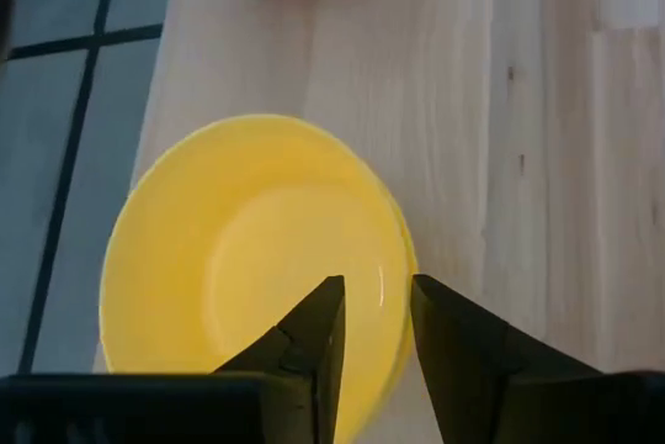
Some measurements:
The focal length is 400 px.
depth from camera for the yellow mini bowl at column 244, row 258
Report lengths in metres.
The distance from the camera to the yellow mini bowl at column 244, row 258 is 0.170 metres.

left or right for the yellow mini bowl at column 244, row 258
Aligning the TCP with the yellow mini bowl at column 244, row 258 requires a shift to the left.

